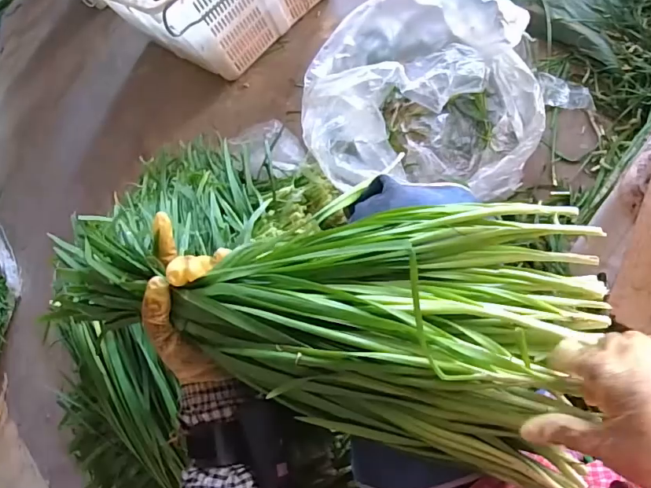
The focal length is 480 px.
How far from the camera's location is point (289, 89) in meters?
1.225

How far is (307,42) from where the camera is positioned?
124.6 cm

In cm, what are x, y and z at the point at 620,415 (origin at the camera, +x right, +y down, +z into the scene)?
(17.2, 10.0, 23.3)

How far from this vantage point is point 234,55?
3.901 ft

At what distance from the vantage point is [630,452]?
0.224 m

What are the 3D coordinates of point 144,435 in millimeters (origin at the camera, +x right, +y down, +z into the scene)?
(-219, 197, 492)

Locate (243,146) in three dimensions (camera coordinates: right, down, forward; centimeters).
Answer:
(-18.1, -20.7, 100.3)

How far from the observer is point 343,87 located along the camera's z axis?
82.8 cm

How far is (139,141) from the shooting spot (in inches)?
57.50

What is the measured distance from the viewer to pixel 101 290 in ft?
1.300

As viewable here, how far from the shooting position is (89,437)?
628 mm

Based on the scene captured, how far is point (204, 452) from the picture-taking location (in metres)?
0.373
